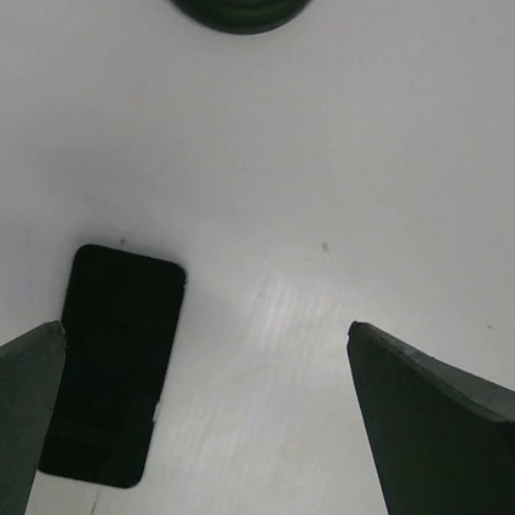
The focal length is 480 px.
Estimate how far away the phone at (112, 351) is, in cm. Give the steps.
Real span ~ 14.4 cm
Opposite edges: (85, 480), (133, 255)
Span in the image = sqrt((133 - 85)**2 + (480 - 255)**2) = 230 px
Distance = focal length * real span / span in the image = 480 * 14.4 / 230 = 30.1 cm
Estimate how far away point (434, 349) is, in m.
0.312
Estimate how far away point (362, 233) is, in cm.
30.3
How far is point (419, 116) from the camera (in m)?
0.300
